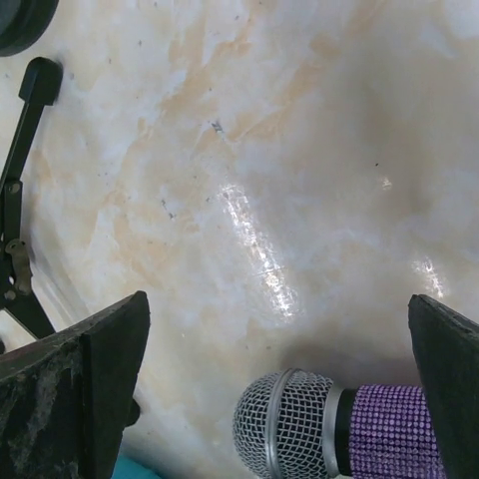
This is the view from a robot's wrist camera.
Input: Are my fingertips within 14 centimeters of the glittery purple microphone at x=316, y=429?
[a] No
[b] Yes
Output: [b]
